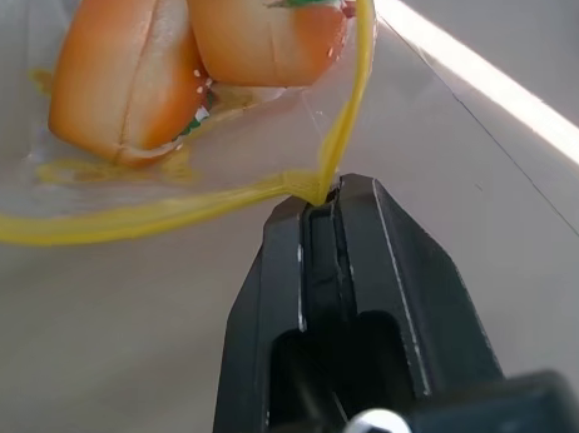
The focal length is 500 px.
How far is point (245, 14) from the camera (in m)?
0.15
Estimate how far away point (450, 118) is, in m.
0.25
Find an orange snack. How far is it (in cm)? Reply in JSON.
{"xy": [129, 86], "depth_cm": 15.5}
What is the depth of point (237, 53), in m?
0.16
